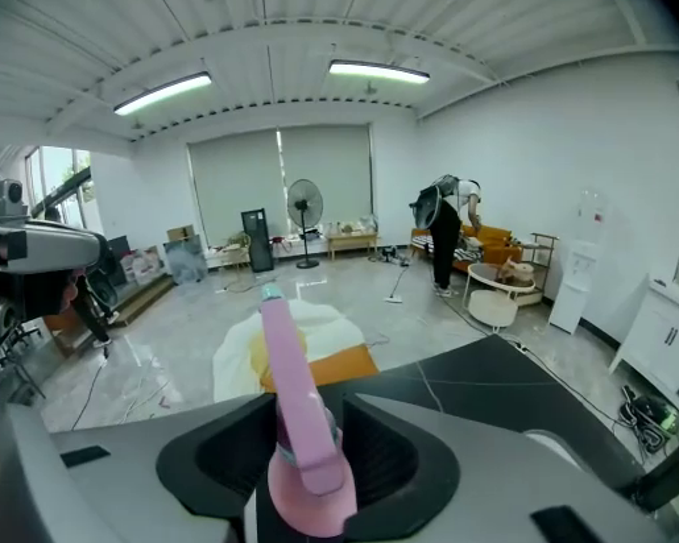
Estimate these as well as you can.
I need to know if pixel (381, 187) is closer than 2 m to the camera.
no
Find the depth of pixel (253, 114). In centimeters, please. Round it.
282
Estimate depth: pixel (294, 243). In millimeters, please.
3710
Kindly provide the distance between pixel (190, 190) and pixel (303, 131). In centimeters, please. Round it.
232
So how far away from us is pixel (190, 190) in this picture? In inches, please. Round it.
118
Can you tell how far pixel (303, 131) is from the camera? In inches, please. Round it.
127
